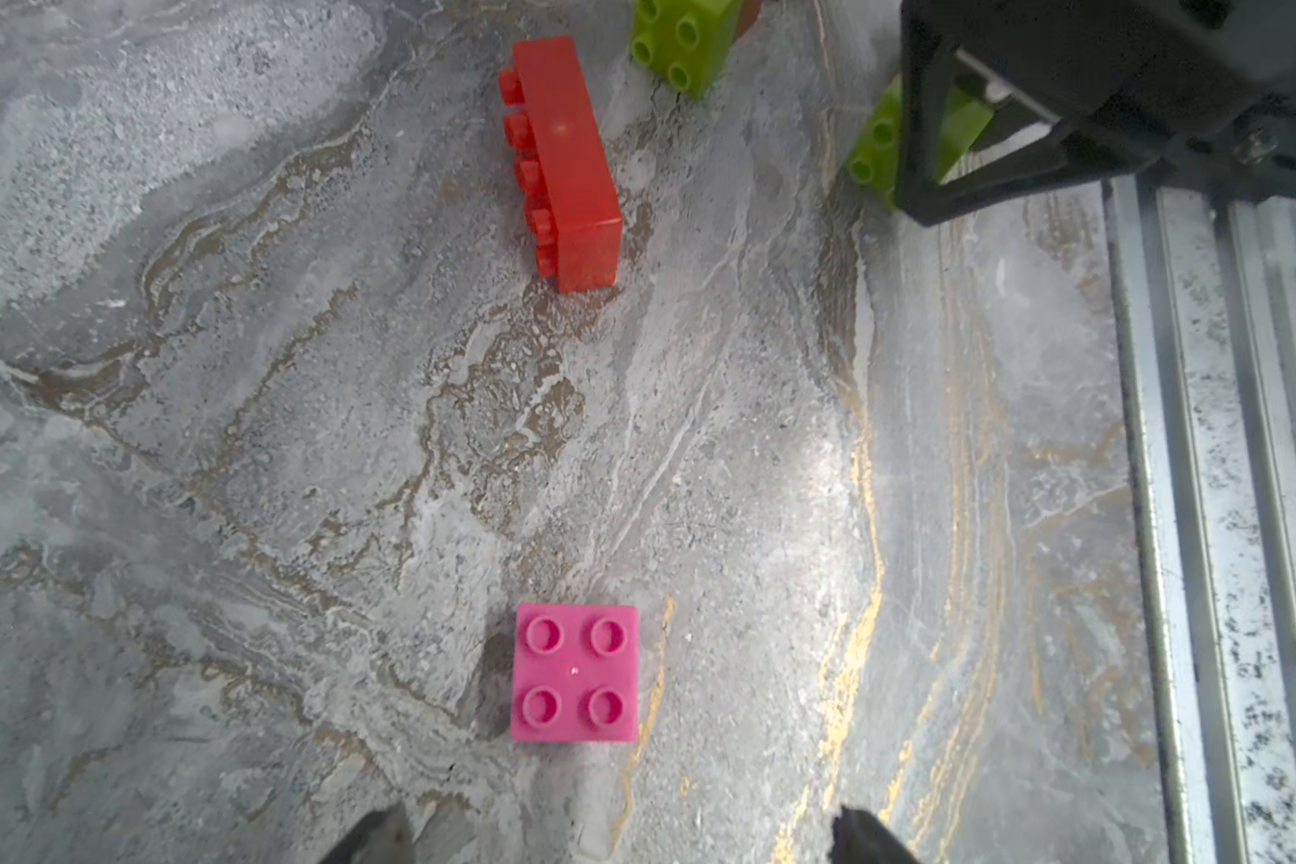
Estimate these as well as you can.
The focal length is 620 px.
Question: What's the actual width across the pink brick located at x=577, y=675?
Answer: 3.1 cm.

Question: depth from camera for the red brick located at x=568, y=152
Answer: 17.5 cm.

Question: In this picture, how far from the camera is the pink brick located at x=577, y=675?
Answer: 15.4 cm.

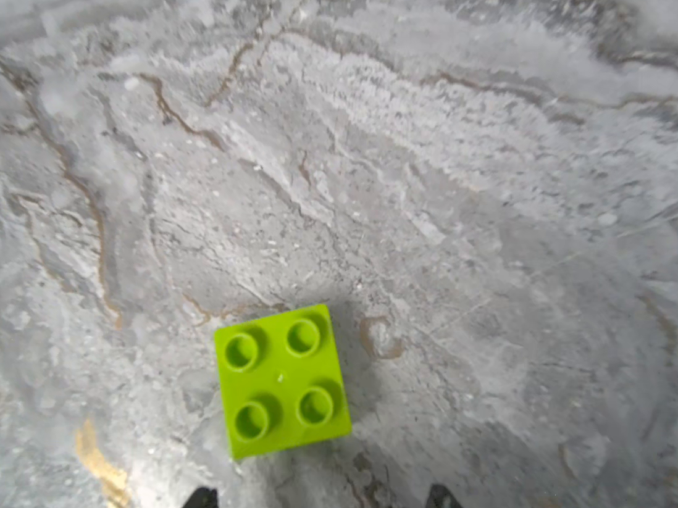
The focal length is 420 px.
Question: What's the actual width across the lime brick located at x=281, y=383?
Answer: 3.0 cm.

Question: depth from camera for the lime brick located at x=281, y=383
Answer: 10.4 cm.

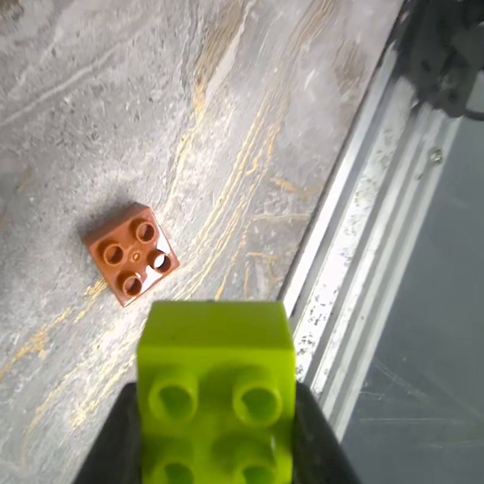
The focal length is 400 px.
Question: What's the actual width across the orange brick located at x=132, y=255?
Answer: 3.2 cm.

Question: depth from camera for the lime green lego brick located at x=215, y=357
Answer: 7.4 cm.

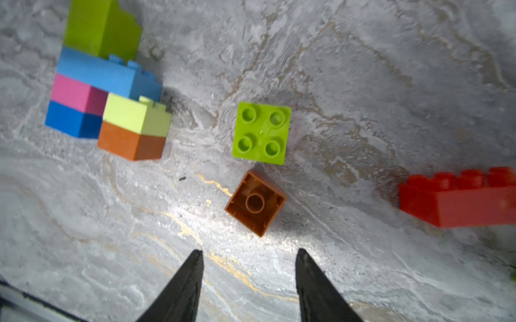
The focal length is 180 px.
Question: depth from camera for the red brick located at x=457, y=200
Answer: 10.1 cm.

